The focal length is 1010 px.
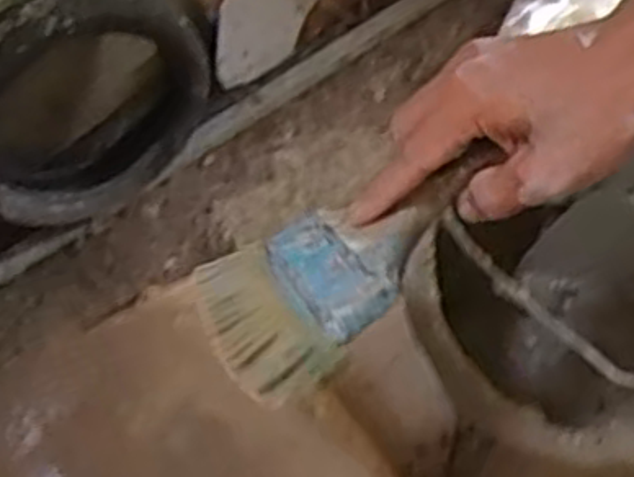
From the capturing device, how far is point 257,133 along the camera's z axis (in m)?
2.058

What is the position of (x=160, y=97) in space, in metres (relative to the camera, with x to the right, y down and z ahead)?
(-0.305, -0.277, 1.982)

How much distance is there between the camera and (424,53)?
82.71 inches

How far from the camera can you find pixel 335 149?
2065 millimetres

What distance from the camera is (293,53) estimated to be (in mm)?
2092

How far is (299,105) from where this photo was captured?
82.48 inches

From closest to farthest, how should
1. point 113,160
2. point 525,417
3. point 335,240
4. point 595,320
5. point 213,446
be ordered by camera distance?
point 335,240, point 213,446, point 525,417, point 595,320, point 113,160

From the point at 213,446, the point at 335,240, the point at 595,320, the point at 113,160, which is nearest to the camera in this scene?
the point at 335,240

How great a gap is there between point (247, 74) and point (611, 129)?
1667mm

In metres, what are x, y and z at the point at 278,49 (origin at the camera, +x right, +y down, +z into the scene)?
(-0.079, -0.388, 2.076)

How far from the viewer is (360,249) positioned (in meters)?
0.498

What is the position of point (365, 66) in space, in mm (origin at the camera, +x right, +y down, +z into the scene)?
(100, -359, 2106)

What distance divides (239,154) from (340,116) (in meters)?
0.229

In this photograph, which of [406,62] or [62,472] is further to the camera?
[406,62]

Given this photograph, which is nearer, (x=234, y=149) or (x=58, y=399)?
(x=58, y=399)

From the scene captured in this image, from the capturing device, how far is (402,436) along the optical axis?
0.824 meters

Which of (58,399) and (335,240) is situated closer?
(335,240)

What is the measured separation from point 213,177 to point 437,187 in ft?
5.116

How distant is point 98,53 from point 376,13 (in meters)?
0.619

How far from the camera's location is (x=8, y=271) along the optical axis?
1975 millimetres

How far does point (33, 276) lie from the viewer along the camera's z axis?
1.994m

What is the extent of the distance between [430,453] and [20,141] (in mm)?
1240

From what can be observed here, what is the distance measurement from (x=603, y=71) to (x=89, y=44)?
1393 mm
